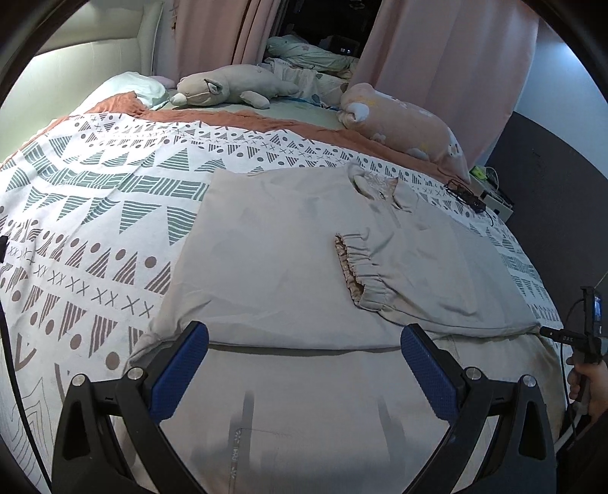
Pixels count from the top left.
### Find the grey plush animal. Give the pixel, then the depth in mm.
(231, 85), 724mm

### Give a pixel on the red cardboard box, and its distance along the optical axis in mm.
This photo doesn't show any red cardboard box.

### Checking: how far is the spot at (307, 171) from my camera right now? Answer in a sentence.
The photo places the spot at (307, 171) at a depth of 420mm.

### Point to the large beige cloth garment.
(289, 247)

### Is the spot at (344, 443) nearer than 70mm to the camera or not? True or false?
false

